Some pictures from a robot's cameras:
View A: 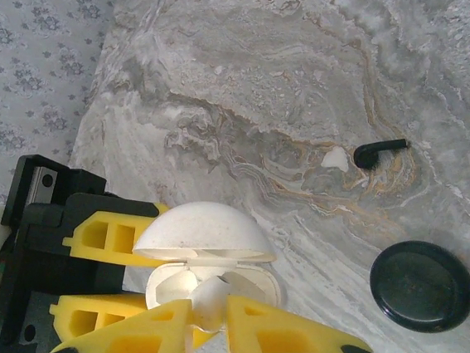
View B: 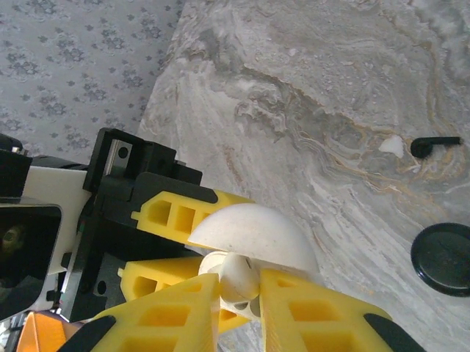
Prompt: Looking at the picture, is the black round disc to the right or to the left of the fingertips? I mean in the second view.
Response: right

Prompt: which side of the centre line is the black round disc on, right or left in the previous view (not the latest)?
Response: right

